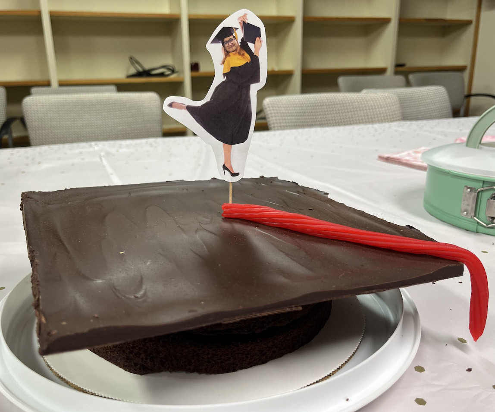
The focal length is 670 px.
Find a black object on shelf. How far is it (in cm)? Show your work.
Location: (151, 70)
Edge pixels: (130, 64), (176, 72)
Size in the image = √((176 − 130)² + (72 − 64)²) = 47 px
Physical size ≈ 16.9 cm
Depth = focal length × physical size ÷ size in the image = 670 × 16.9 ÷ 47 = 240.9 cm
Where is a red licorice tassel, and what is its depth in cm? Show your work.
Location: (378, 243)
Edge pixels: (226, 203), (487, 288)
Size in the image = √((487 − 226)² + (288 − 203)²) = 274 px
Physical size ≈ 18.6 cm
Depth = focal length × physical size ÷ size in the image = 670 × 18.6 ÷ 274 = 45.5 cm
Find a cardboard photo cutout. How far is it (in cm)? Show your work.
Location: (228, 92)
Edge pixels: (223, 178), (245, 9)
Size in the image = √((245 − 223)² + (178 − 9)²) = 170 px
Physical size ≈ 12.8 cm
Depth = focal length × physical size ÷ size in the image = 670 × 12.8 ÷ 170 = 50.4 cm
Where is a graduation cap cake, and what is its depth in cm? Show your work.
Location: (196, 273)
Edge pixels: (33, 275), (461, 267)
Size in the image = √((461 − 33)² + (275 − 267)²) = 428 px
Physical size ≈ 26.9 cm
Depth = focal length × physical size ÷ size in the image = 670 × 26.9 ÷ 428 = 42.1 cm
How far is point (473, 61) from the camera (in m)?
3.035
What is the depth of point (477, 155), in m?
0.623
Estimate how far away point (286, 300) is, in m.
0.381
